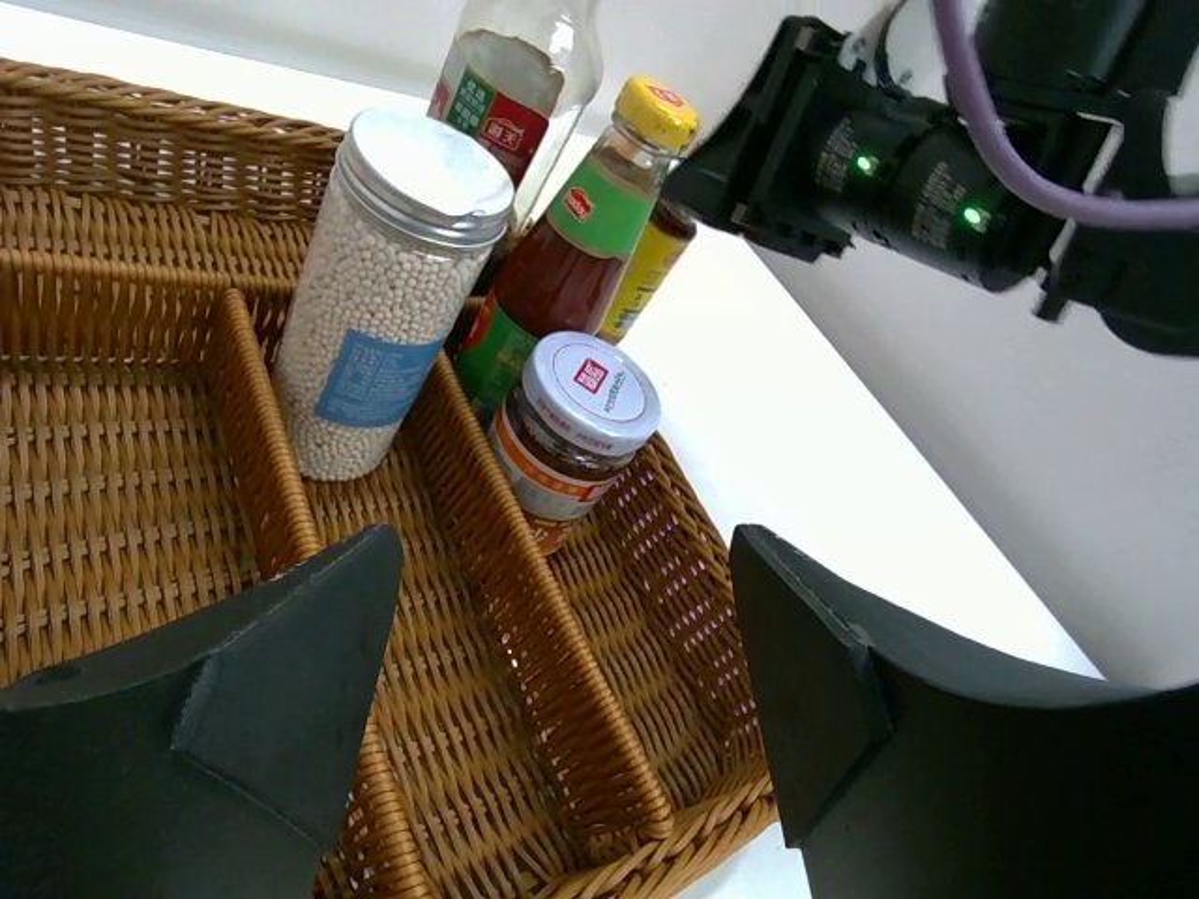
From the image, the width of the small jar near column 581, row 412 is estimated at 8 centimeters.
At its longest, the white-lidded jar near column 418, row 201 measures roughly 15 centimeters.
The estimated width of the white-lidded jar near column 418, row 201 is 6 centimeters.
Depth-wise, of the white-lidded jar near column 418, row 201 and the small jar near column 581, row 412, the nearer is the white-lidded jar.
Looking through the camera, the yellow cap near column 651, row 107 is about 27 centimeters away.
